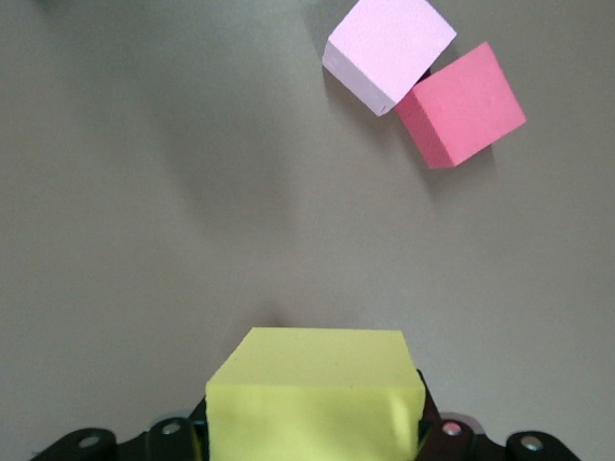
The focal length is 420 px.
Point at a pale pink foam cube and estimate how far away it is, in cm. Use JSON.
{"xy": [392, 36], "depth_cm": 26.2}
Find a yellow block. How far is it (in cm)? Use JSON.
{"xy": [315, 408], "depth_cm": 11.7}
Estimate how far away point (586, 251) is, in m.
0.369
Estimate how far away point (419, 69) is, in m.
0.268
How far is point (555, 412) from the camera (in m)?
0.393
